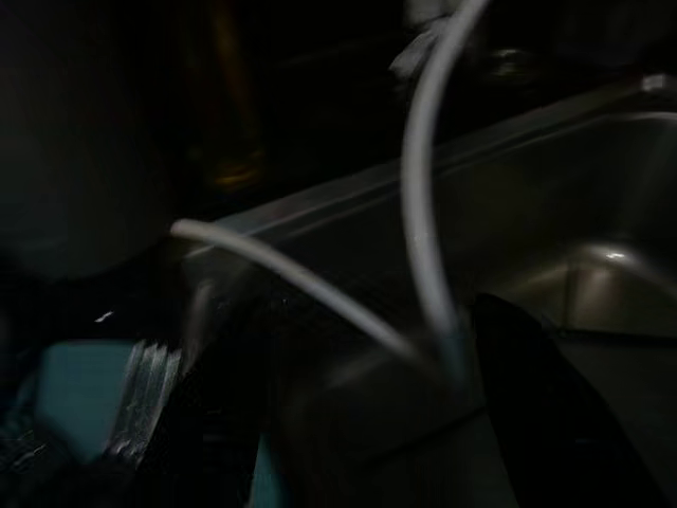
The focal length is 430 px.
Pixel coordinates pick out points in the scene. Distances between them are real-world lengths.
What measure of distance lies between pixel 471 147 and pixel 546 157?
0.091m

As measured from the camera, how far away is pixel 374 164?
0.350 m

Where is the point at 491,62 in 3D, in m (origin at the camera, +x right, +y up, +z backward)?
(0.155, 0.190, -0.431)

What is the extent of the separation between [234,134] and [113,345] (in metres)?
0.173

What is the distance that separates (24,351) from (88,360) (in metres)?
0.034

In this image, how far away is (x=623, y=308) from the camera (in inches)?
18.56

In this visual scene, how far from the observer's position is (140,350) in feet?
0.614

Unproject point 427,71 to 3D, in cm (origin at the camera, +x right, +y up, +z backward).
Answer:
(4.9, 9.9, -23.6)

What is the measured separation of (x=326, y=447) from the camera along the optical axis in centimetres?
38.3

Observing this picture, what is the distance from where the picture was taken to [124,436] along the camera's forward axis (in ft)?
0.553

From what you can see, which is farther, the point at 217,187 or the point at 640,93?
the point at 640,93

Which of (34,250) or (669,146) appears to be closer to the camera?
(34,250)

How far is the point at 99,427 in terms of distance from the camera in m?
0.173

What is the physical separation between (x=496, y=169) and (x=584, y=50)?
7.04 inches

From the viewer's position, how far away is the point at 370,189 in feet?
1.138

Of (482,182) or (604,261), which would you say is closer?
(482,182)

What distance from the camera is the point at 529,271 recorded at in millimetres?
490
